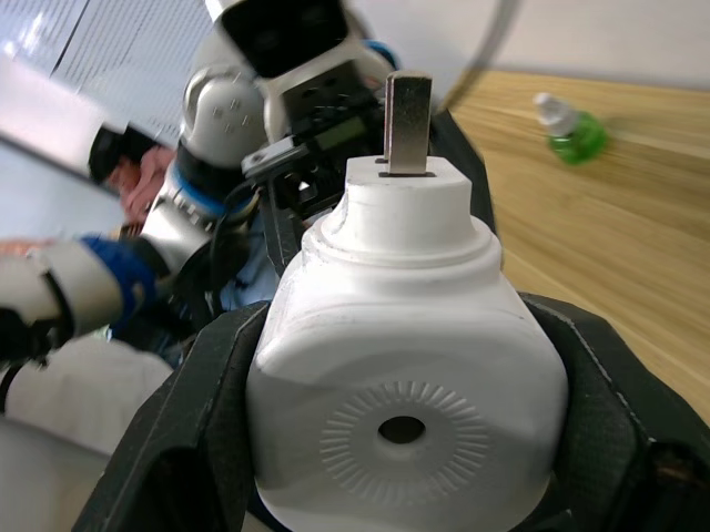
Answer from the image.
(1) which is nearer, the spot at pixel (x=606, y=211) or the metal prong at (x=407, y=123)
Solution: metal prong at (x=407, y=123)
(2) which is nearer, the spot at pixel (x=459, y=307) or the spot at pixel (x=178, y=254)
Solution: spot at pixel (x=459, y=307)
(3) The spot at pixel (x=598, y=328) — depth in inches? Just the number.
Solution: 3.0
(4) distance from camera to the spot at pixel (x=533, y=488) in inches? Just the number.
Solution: 3.1
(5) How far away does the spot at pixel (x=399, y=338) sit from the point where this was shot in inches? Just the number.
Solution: 2.6
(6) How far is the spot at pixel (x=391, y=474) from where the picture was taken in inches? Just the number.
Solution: 3.1
